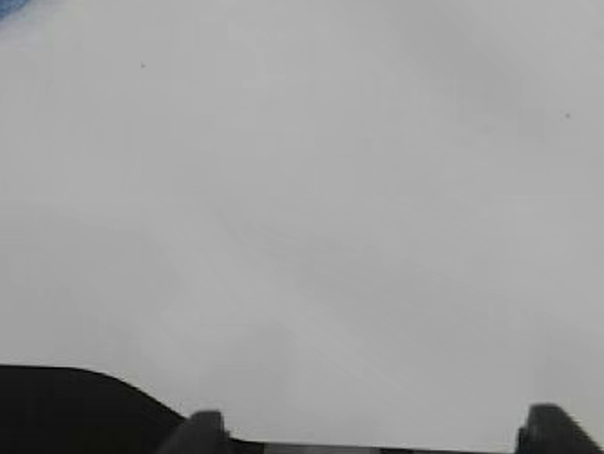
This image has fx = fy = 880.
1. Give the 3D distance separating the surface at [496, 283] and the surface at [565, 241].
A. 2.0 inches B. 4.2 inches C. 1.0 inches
C.
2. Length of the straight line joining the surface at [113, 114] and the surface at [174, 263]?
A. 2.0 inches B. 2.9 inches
A.
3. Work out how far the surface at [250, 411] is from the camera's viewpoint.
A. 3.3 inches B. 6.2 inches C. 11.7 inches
C.
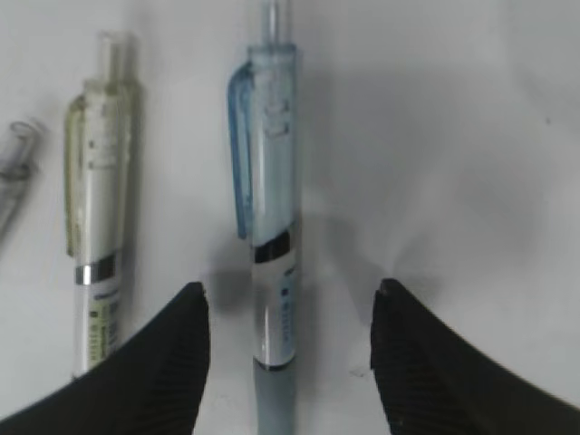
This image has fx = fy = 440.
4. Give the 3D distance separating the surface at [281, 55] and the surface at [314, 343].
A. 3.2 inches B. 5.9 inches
A.
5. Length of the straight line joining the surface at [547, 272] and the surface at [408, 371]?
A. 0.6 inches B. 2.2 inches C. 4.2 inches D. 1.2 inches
B.
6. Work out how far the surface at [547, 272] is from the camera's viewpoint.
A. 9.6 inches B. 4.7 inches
B.
